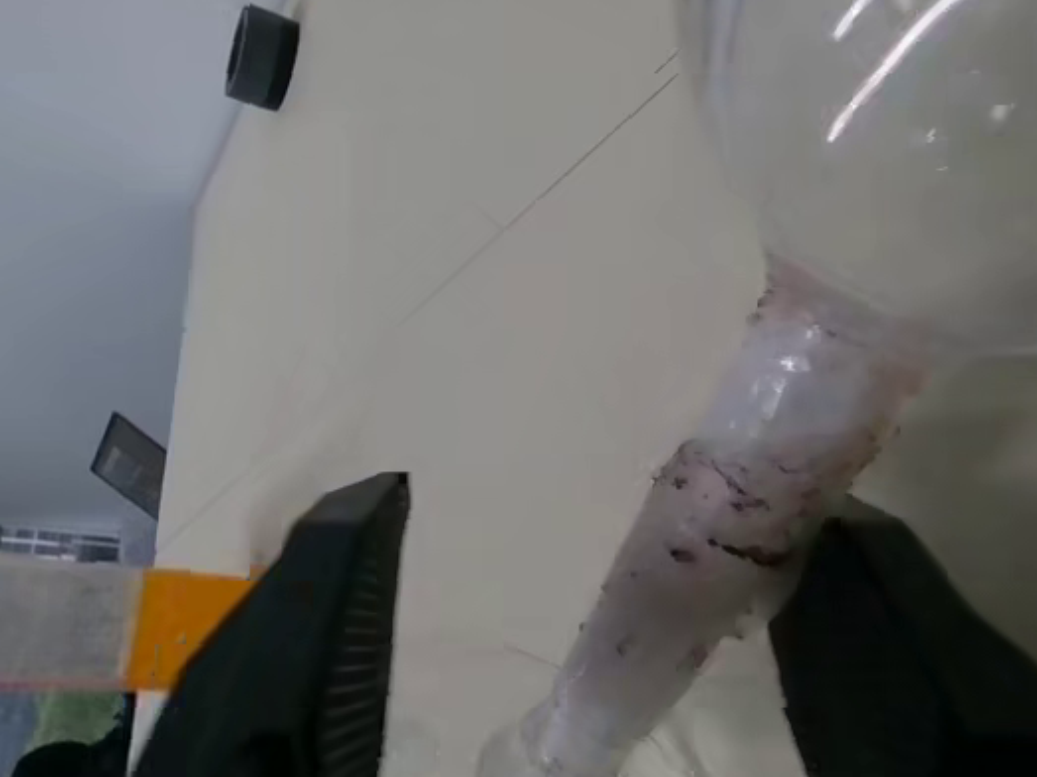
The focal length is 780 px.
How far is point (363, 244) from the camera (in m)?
0.339
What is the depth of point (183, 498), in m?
0.639
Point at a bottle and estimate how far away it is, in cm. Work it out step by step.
Location: (8, 621)
Opposite edges: (59, 561), (59, 688)
Apparent span = 688 - 561 = 127 px
True span ≈ 5.5 cm
Depth = focal length · true span / apparent span = 780 · 5.5 / 127 = 33.8 cm
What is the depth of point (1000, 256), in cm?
9.6
